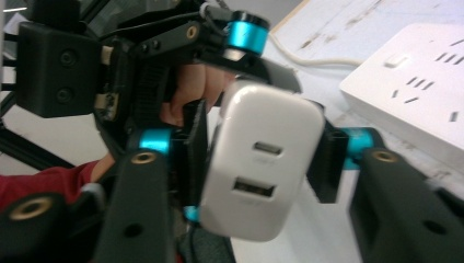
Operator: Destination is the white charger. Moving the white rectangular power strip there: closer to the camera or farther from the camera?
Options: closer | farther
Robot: closer
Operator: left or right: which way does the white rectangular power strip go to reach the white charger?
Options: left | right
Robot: left
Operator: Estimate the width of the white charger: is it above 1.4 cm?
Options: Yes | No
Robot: Yes
